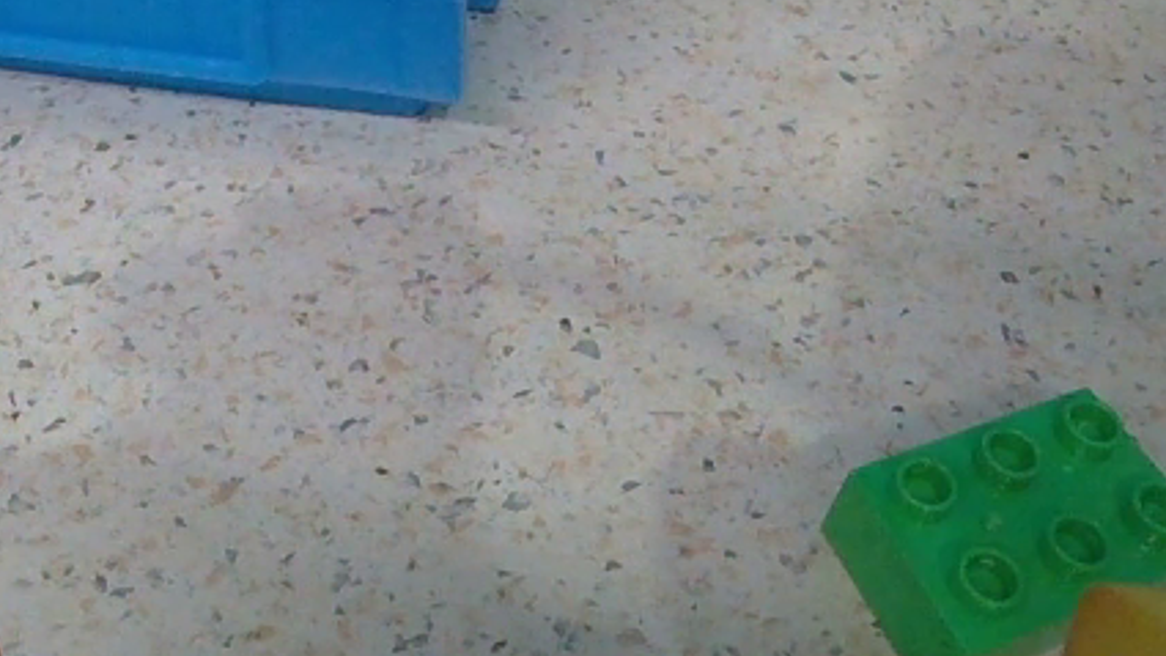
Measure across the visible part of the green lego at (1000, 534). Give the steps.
Real size ≈ 5.1 cm
Opposite edges: (869, 599), (1149, 462)
Apparent size = √((1149 − 869)² + (599 − 462)²) = 312 px
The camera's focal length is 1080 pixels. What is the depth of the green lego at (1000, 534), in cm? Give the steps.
Depth = focal length × real size / apparent size = 1080 × 5.1 / 312 = 17.7 cm
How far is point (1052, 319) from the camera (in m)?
0.215
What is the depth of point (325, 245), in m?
0.222
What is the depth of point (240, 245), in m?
0.221
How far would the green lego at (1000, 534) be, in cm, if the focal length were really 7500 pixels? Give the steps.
Depth = focal length × real size / apparent size = 7500 × 5.1 / 312 = 122.6 cm
